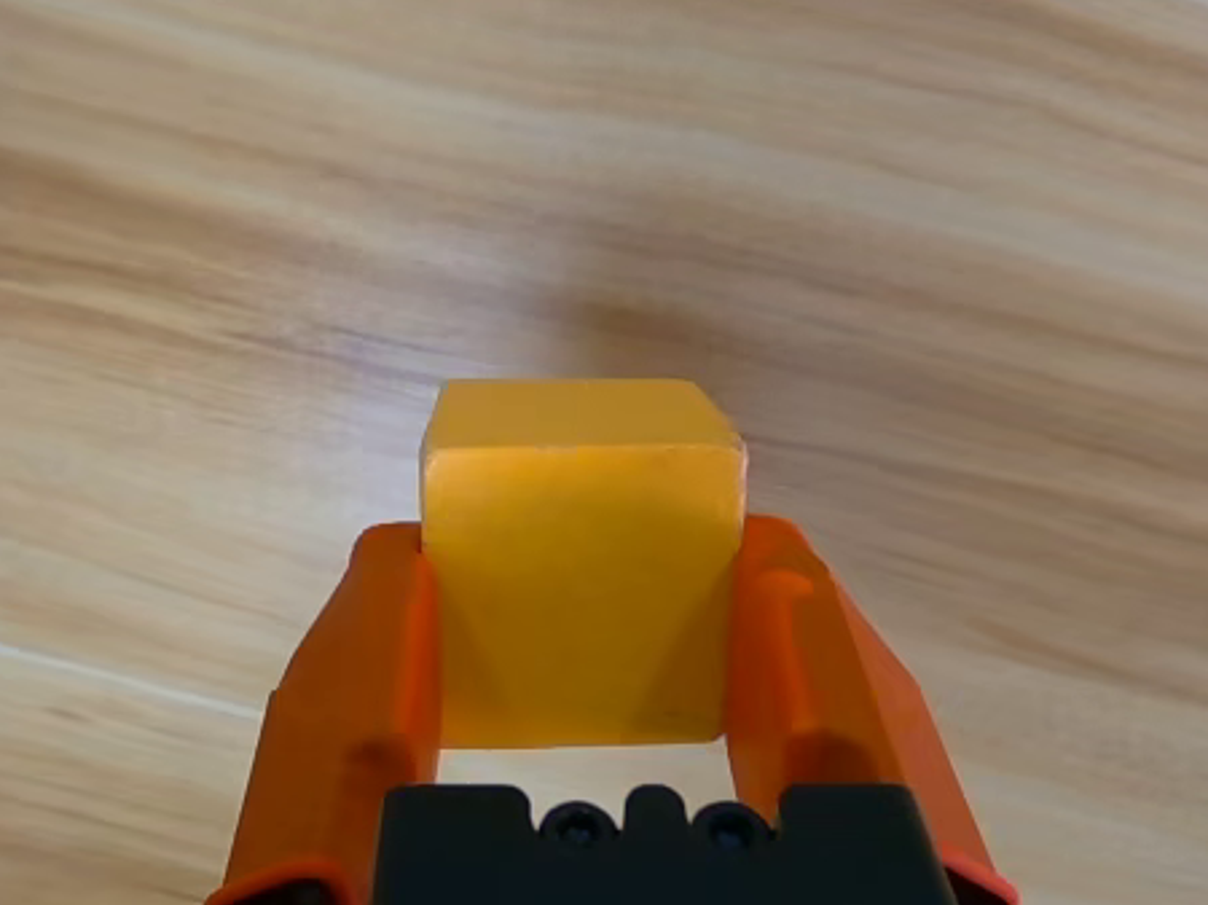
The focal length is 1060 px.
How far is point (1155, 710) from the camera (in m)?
0.26
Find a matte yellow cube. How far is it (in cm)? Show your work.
Location: (578, 500)
Endpoints: (433, 563), (731, 563)
Size in the image = 731 − 433 = 298 px
True size ≈ 3.7 cm
Distance = focal length × true size / size in the image = 1060 × 3.7 / 298 = 13.2 cm
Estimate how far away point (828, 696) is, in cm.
10.6
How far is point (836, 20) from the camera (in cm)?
22.3
